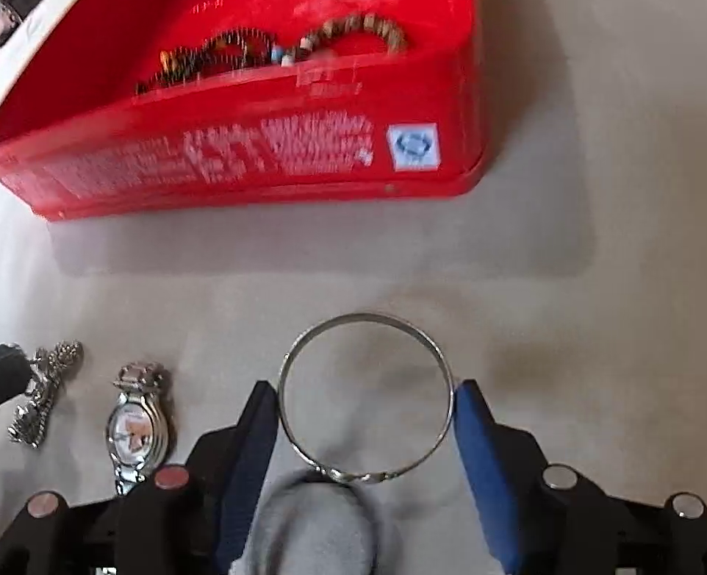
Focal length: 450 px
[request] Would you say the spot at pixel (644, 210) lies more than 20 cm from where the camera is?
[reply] no
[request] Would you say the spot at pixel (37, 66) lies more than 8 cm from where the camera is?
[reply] yes
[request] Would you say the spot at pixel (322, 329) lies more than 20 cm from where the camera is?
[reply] no
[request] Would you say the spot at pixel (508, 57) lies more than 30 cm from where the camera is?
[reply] no
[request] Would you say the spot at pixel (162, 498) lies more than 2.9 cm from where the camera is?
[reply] yes
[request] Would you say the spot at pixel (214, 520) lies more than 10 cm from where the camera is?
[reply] no
